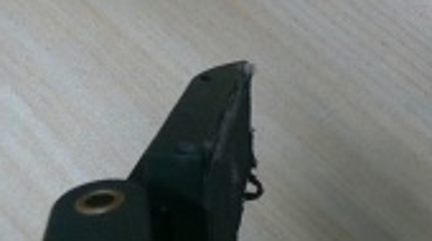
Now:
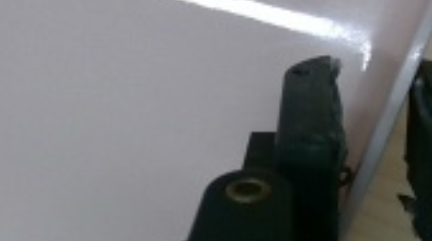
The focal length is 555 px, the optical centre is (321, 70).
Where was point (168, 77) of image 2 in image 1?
out of view
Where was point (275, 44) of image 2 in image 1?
out of view
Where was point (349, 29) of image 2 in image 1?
out of view
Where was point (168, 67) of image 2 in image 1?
out of view
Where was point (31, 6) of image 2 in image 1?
out of view
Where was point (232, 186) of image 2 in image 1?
on the gripper
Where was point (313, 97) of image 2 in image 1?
on the gripper
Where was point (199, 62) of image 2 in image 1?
out of view
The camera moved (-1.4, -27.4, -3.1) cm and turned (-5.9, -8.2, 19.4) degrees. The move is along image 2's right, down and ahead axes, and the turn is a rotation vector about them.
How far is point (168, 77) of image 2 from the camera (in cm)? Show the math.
Same point in image 1: out of view, so can't triangulate
Estimated depth ≈ 18.8 cm
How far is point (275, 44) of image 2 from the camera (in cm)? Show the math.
Same point in image 1: out of view, so can't triangulate
Estimated depth ≈ 18.4 cm
